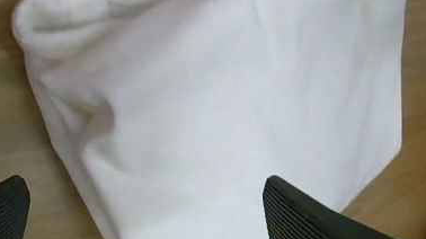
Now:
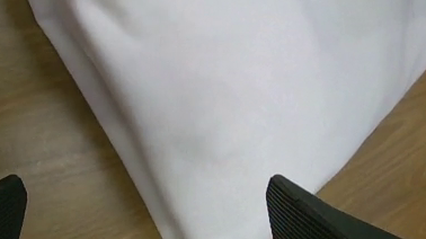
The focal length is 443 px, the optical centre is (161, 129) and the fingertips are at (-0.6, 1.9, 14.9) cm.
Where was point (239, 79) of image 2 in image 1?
[208, 198]
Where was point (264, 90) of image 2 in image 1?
[228, 204]
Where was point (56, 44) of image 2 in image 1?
[66, 165]
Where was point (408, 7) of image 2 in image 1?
[364, 128]
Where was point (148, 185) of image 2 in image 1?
out of view
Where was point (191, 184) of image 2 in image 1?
out of view
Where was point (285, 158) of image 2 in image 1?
out of view
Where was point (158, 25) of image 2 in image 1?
[146, 166]
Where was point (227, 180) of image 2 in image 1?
out of view
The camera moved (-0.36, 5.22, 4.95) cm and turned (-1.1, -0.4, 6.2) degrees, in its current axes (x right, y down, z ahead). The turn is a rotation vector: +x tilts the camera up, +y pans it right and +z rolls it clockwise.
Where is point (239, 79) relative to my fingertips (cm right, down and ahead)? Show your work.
Match in image 1: (208, 198)
Lens distortion: small
Corrected for the turn = (208, 198) rotated by (1.1, 0.4, -6.2) degrees = (218, 184)
Shift in y = 184 - 79 = 105 px
Pixels from centre = 184 - 129 = 55 px
Depth = (focal length * move down - pixels from centre * move ahead) / shift = (443 * 5.22 - 55 * 4.95) / 105 = (2312.46 - 272.25) / 105 = 2040.21 / 105 = 19.4 cm
Right of the camera = (x - centre x) * depth / focal length = (239 - 161) * 19.4 / 443 = 3.4 cm
Down from the camera = (y - centre y) * depth / focal length = (79 - 129) * 19.4 / 443 = -2.2 cm
Offset = (right, down, depth) - fingertips = (3.4, -2.2, 19.4) - (-0.6, 1.9, 14.9) = (4.0, -4.1, 4.5) cm
Would the fingertips close on that exact spot? no
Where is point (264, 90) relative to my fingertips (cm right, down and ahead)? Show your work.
Match in image 1: (228, 204)
Lens distortion: small
Corrected for the turn = (228, 204) rotated by (1.1, 0.4, -6.2) degrees = (238, 188)
Shift in y = 188 - 90 = 98 px
Pixels from centre = 188 - 129 = 59 px
Depth = (focal length * move down - pixels from centre * move ahead) / shift = (443 * 5.22 - 59 * 4.95) / 98 = (2312.46 - 292.05) / 98 = 2020.41 / 98 = 20.6 cm
Right of the camera = (x - centre x) * depth / focal length = (264 - 161) * 20.6 / 443 = 4.8 cm
Down from the camera = (y - centre y) * depth / focal length = (90 - 129) * 20.6 / 443 = -1.8 cm
Offset = (right, down, depth) - fingertips = (4.8, -1.8, 20.6) - (-0.6, 1.9, 14.9) = (5.4, -3.7, 5.7) cm
Would the fingertips close on that exact spot? no
